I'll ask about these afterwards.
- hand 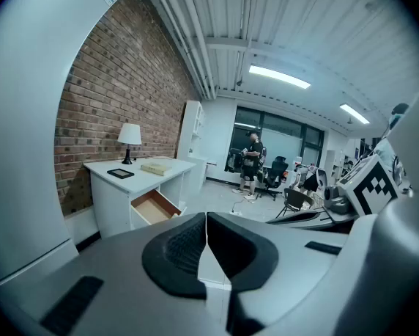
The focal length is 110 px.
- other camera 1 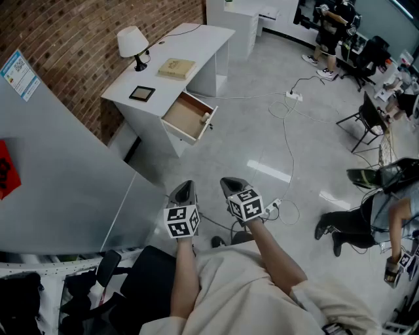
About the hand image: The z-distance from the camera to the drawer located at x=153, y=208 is 0.78 m.
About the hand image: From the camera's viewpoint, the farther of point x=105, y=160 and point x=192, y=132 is point x=192, y=132.
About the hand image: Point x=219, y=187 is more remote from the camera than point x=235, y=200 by 0.59 m.
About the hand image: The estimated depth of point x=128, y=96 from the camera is 0.78 m.
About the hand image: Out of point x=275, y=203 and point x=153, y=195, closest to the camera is point x=153, y=195.
